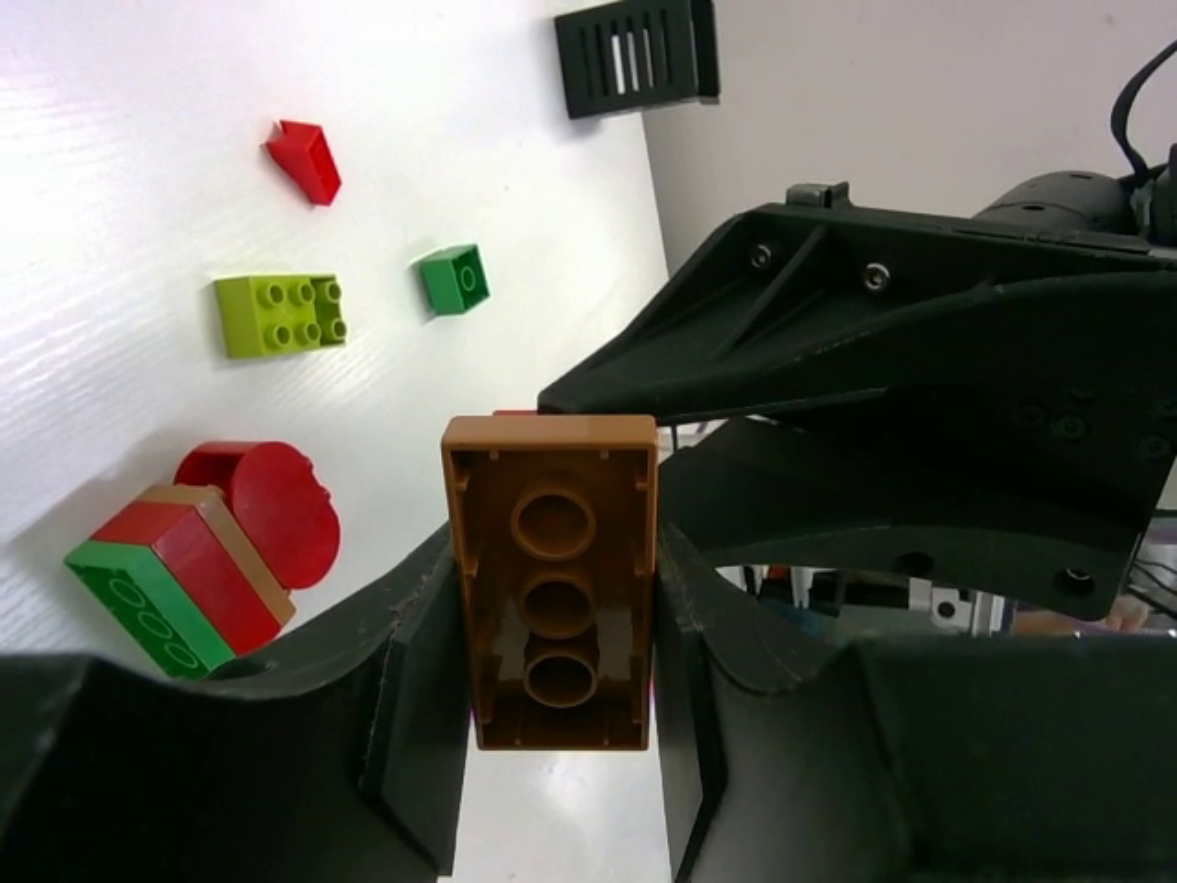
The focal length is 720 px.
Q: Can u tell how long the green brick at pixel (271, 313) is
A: 2.0 in
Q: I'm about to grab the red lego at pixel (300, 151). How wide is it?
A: 0.8 in
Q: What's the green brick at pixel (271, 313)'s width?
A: 1.2 in
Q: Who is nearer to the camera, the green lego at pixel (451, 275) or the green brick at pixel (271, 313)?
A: The green brick
